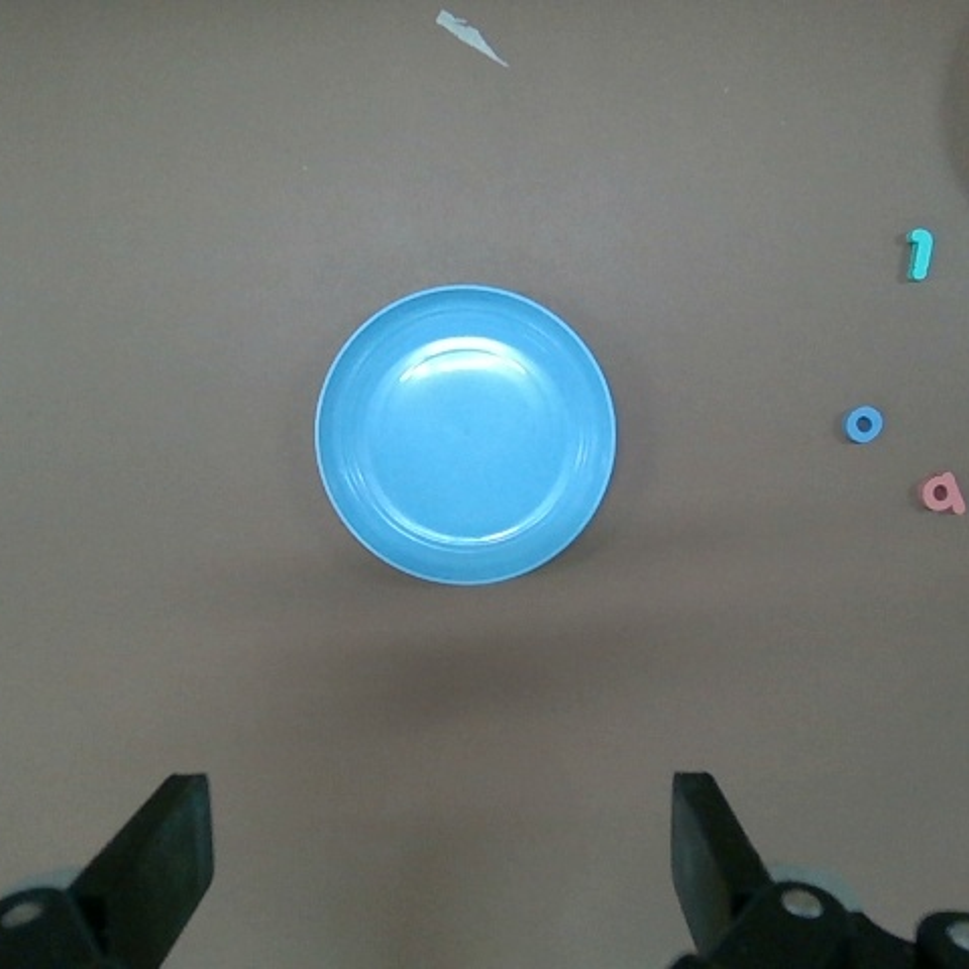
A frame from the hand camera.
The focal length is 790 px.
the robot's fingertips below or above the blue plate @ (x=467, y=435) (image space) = Below.
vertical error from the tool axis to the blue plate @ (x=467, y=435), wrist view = Up by 7 cm.
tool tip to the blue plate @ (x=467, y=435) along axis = 38 cm.
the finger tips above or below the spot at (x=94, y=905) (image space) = Above.
